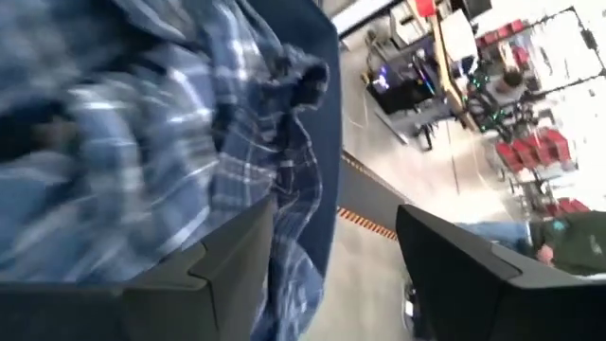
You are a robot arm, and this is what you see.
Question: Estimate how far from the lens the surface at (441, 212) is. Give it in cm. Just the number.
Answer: 336.5

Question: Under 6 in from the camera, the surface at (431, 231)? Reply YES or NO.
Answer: YES

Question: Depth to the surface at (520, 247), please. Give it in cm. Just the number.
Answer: 246.9

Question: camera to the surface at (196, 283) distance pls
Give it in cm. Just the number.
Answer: 5.7

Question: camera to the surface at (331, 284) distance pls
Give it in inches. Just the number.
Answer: 77.5

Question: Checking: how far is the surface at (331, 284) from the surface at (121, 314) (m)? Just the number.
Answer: 2.068

